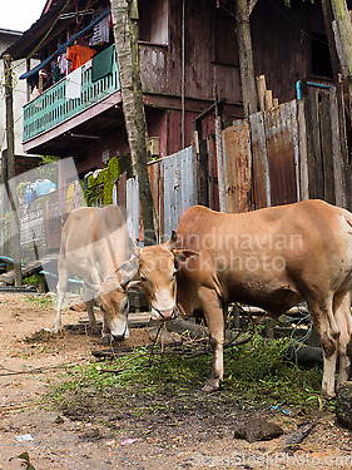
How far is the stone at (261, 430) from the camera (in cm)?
339.8
